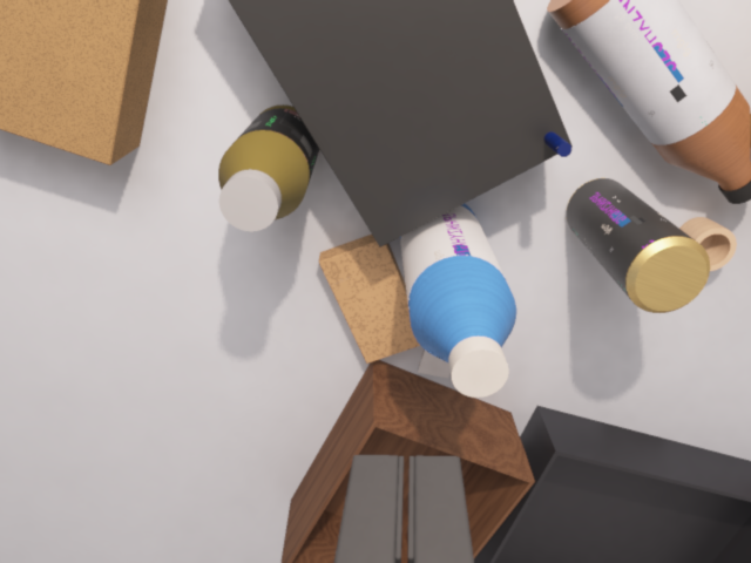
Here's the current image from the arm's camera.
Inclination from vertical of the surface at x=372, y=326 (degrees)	90°
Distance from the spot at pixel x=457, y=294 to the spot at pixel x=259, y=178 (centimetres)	12.4 centimetres
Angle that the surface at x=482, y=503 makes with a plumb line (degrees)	0°
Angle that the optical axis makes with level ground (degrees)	64°
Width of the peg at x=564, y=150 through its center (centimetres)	0.9 centimetres
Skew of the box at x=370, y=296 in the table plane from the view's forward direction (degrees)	20°
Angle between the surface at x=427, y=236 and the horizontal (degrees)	90°
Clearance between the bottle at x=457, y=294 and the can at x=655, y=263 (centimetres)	7.1 centimetres
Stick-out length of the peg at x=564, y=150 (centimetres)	3.1 centimetres
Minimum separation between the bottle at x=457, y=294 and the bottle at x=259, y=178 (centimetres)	8.3 centimetres
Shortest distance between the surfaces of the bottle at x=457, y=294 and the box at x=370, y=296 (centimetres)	0.9 centimetres
